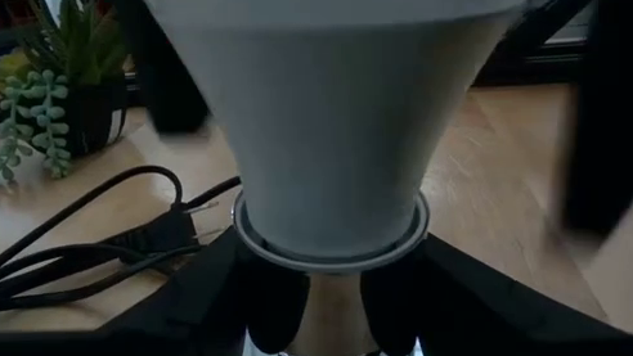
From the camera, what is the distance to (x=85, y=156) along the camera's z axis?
332 millimetres

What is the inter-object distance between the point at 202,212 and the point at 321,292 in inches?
6.62

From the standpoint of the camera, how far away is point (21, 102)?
28.6 cm

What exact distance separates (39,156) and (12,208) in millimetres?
49

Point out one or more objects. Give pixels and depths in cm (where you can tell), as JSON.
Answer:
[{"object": "lightbulb", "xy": [330, 97], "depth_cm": 5.6}, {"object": "thin black cord", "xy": [71, 249]}]

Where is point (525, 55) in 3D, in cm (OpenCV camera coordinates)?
(18.1, -10.6, 37.1)

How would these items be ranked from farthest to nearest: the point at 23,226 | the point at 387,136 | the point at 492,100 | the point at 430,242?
1. the point at 492,100
2. the point at 23,226
3. the point at 430,242
4. the point at 387,136

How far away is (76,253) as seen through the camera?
0.620 feet

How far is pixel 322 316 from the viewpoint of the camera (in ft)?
0.269

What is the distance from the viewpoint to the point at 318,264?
7.7cm

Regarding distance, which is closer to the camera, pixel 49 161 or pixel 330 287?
pixel 330 287

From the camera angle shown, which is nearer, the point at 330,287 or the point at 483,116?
the point at 330,287

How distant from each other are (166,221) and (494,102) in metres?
0.266

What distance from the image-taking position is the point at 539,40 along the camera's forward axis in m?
0.355

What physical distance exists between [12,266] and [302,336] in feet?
0.544

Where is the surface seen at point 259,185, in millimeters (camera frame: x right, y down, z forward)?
(-10, 1, 73)

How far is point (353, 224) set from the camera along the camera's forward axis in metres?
0.074

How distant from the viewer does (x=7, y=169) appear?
0.297 meters
